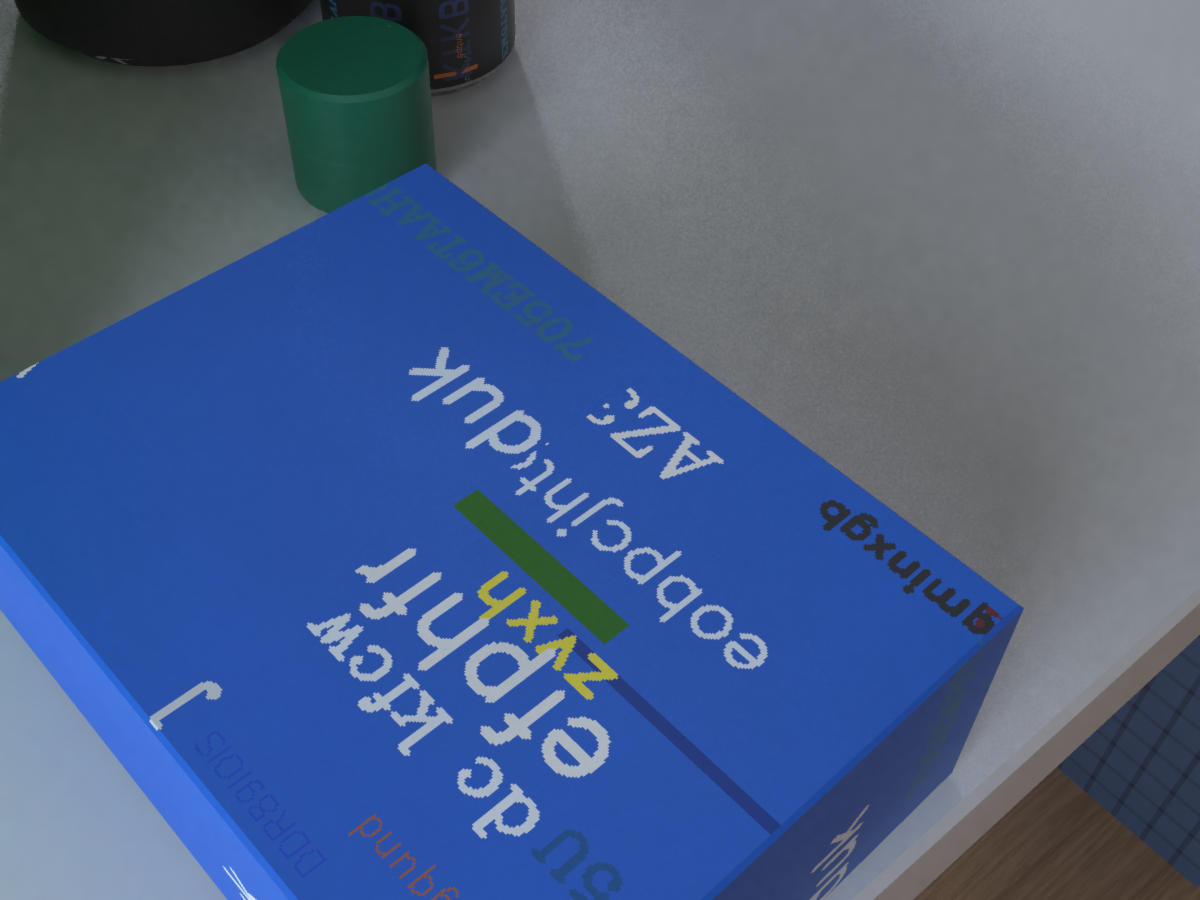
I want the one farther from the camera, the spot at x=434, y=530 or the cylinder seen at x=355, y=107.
the cylinder seen at x=355, y=107

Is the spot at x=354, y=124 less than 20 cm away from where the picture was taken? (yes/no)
no

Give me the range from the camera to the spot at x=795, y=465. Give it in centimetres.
22.9 cm

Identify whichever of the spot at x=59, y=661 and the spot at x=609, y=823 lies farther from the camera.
the spot at x=59, y=661

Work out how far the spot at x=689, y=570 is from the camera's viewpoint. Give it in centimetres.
21.5 cm

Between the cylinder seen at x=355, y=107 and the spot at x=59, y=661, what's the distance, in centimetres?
14.8 cm

